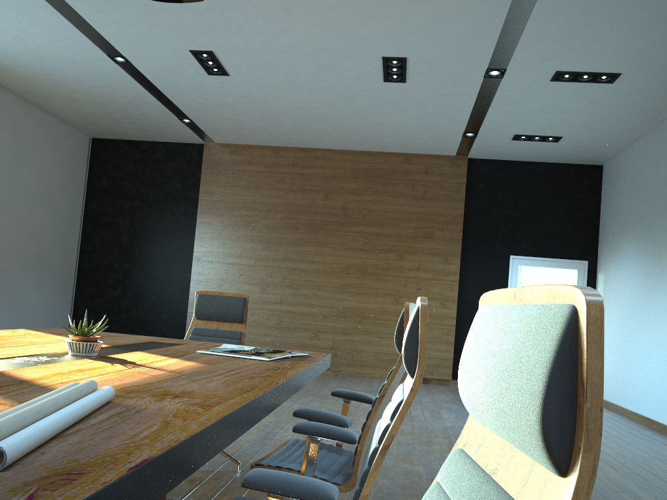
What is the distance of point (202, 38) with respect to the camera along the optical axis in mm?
5906

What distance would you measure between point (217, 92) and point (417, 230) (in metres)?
3.81

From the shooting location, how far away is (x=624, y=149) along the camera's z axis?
831cm

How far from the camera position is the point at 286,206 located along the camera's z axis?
9.62 metres

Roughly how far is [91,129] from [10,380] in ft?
29.9

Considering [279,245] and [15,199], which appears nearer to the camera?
[15,199]

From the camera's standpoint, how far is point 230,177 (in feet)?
32.0

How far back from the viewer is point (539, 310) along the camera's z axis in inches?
27.5

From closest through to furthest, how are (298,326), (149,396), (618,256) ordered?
(149,396) < (618,256) < (298,326)

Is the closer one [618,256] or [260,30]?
[260,30]

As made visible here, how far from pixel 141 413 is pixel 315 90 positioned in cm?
631

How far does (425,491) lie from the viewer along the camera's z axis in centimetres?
355

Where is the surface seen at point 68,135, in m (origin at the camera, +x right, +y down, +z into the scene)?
(-4.39, -2.33, 9.53)

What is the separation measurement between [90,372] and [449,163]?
8.24 meters

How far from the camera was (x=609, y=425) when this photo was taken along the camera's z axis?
6.66 metres

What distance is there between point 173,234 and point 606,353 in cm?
714

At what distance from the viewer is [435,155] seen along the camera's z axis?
30.9 feet

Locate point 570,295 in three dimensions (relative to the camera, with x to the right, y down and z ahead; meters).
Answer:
(0.26, 0.02, 0.63)

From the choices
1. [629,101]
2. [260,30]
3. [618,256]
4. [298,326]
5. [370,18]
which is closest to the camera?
[370,18]

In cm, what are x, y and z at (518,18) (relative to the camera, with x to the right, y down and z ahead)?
(160, -224, 501)

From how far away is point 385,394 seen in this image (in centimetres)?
222

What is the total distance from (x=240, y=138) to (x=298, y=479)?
8.73 m

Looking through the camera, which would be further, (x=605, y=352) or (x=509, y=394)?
(x=605, y=352)
